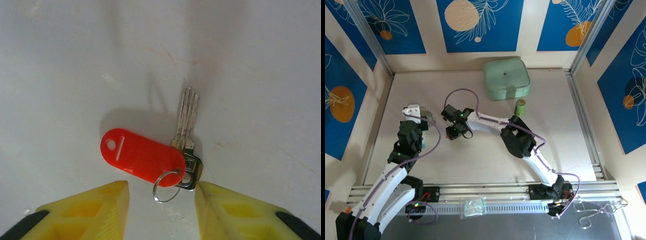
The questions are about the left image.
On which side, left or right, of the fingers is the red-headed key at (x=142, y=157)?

left

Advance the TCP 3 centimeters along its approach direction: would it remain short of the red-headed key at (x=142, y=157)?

no

